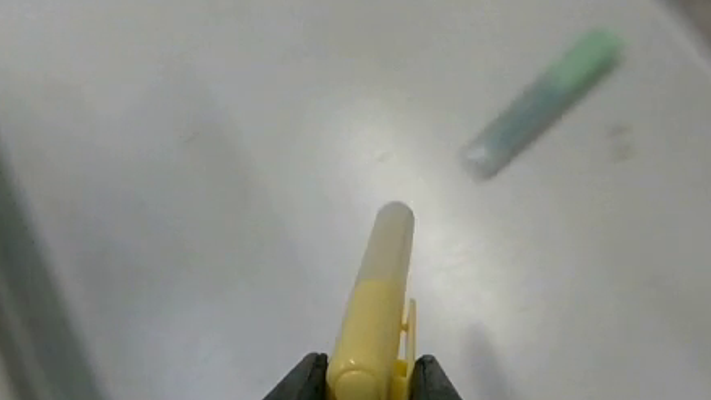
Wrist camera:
> width of the green marker @ (595, 55)? Report lengths in mm.
28 mm.
> wondering how long the green marker @ (595, 55) is
Report lengths in mm.
129 mm.
> Tell me the distance from the viewpoint to the yellow marker @ (368, 376). Report lengths in mm.
130 mm.
